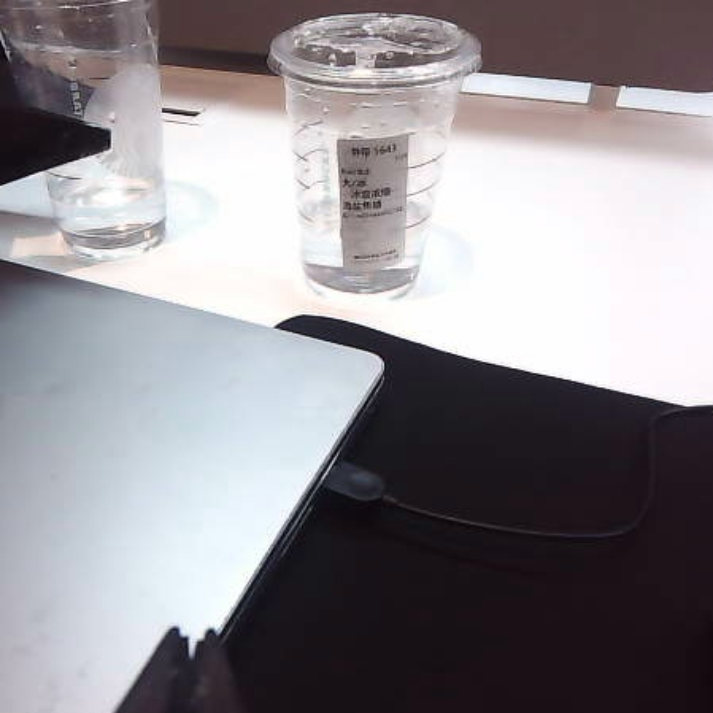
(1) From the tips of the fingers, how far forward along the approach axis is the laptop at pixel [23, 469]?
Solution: 138 mm forward.
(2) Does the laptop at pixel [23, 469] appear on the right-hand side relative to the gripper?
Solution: nope
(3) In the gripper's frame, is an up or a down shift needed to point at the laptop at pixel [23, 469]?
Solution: Down.
